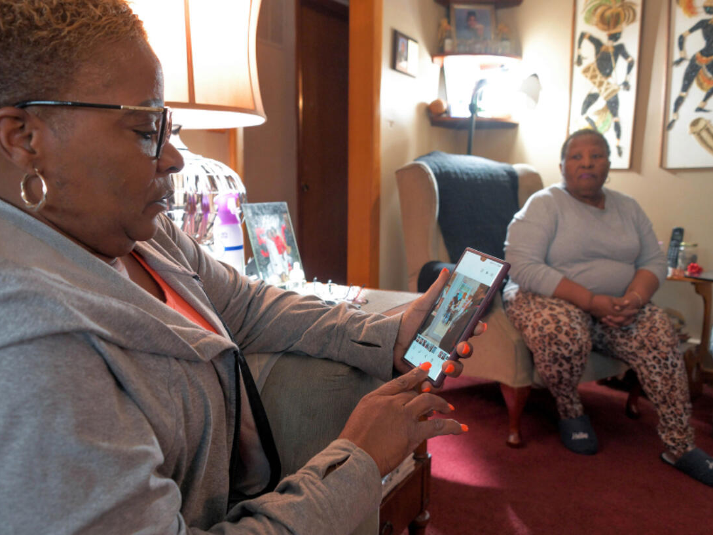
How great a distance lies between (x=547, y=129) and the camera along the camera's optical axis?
315 cm

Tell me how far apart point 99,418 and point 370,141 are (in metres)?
2.21

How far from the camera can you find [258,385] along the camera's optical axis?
0.92 meters

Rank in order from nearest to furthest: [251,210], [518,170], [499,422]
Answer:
1. [251,210]
2. [499,422]
3. [518,170]

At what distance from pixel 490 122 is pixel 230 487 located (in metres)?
2.89

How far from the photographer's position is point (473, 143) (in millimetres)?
3454

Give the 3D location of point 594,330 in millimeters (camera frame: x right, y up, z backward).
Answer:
(887, -235, -2047)

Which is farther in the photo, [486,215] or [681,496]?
[486,215]

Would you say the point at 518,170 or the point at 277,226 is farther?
the point at 518,170

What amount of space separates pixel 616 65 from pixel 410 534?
2619 millimetres

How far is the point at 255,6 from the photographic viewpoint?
1141mm

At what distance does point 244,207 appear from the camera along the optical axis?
1.34 meters

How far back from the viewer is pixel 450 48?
9.87 feet

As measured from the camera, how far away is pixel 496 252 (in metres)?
2.57

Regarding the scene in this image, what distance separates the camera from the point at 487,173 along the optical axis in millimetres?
2697

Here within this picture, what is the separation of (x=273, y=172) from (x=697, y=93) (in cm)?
220

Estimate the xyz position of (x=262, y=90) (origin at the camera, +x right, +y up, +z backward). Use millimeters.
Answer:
(-514, 968, -2948)

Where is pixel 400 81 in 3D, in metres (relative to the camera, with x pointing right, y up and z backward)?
(0.22, 0.93, -2.72)

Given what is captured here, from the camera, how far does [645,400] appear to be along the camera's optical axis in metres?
2.48

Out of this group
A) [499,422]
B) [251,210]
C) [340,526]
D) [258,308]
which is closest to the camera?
[340,526]

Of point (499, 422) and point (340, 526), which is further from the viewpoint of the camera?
point (499, 422)

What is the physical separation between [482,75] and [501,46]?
0.18m

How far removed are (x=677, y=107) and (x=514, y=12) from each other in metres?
1.09
